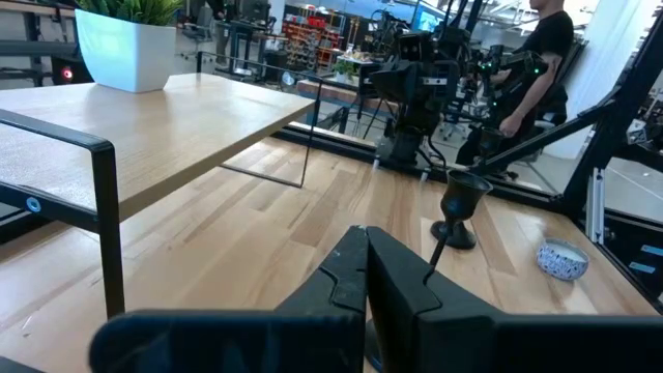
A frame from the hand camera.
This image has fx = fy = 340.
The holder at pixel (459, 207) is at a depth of 0.242 m.
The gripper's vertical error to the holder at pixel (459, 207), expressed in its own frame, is 0.040 m down.
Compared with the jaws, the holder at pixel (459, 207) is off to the right.
